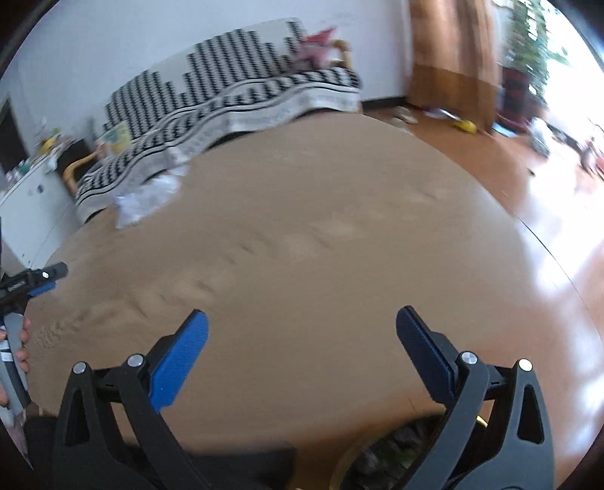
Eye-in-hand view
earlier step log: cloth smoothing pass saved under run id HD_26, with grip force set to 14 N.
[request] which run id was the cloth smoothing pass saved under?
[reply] it was saved under run id HD_26.
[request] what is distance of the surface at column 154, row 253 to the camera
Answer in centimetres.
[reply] Looks like 25.2 centimetres.
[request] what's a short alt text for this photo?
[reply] gripper view of a living room with a patterned sofa
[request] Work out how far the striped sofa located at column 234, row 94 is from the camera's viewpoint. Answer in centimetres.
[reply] It's 88.2 centimetres away.
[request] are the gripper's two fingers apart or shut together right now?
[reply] the gripper is open, with its fingers apart.
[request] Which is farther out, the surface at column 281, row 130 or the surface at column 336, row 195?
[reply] The surface at column 281, row 130.
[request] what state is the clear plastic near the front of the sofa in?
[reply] crumpled and loose
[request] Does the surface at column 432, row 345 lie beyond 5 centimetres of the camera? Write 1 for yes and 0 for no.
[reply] 1
